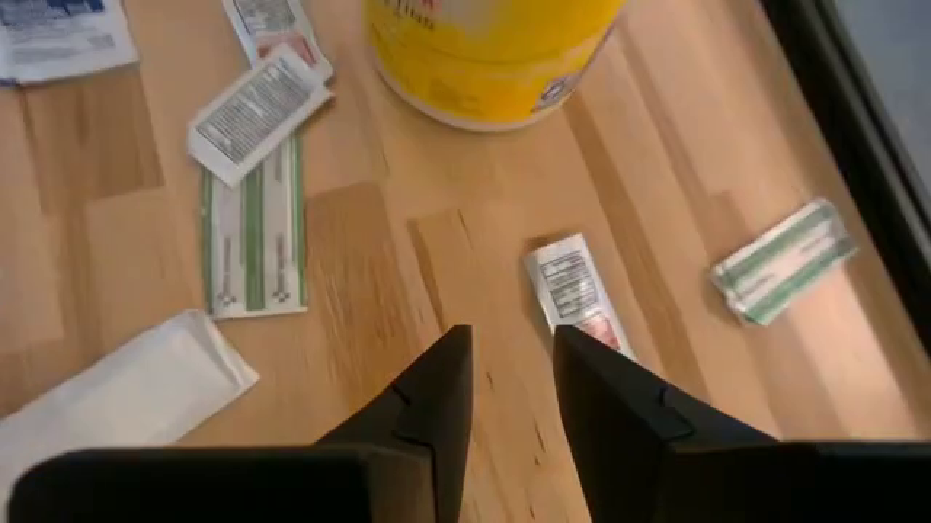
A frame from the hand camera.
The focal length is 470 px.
1. What is the projected distance from the fingertips to the plain white packet at column 176, row 375 along the approach direction?
2.1 inches forward.
2. What is the projected distance from the fingertips to the small red-printed packet at column 560, row 266 along the approach direction?
4.1 inches forward.
3. Gripper aimed at the small red-printed packet at column 560, row 266, within 2 inches?
Yes
4. Work out how much the end effector should move sideways and vertically to point at the plain white packet at column 176, row 375.
Move 4.8 inches to the left and 1.8 inches down.
